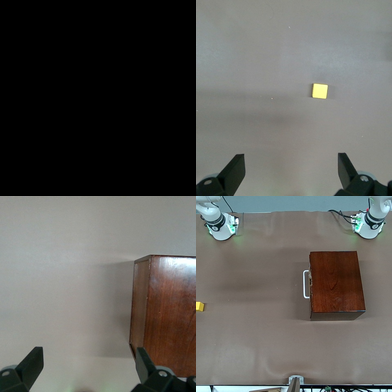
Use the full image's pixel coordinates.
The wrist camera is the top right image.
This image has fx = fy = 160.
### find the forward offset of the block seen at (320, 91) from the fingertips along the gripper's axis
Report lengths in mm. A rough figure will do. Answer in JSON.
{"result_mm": 411}

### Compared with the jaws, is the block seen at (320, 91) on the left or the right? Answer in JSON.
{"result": "right"}

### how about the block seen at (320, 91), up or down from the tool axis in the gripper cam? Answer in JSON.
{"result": "up"}

